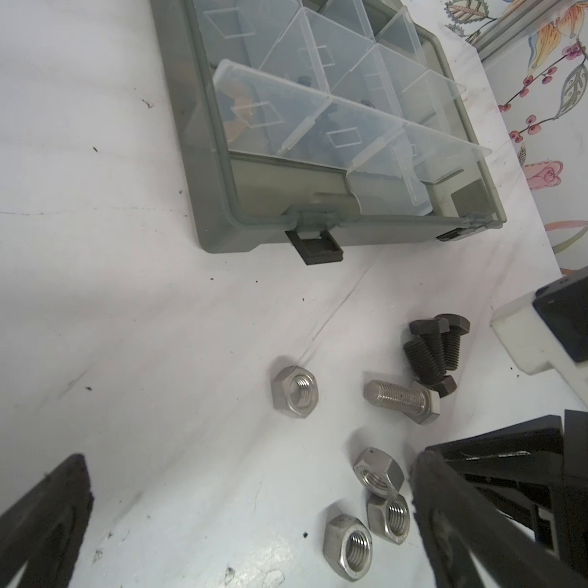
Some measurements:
Query: Width of the matching nut at [379, 472] please. Use m.
Result: 0.030 metres
Query: Please estimate how far the matching nut at [379, 472] lies from the black screw at [458, 323]. Use m.
Result: 0.138 metres
Query: Depth reading at the black screw at [458, 323] (m)?
Result: 0.261 metres
Query: Work out how far the matching nut at [379, 472] is from the camera's viewpoint. Use m.
Result: 0.186 metres
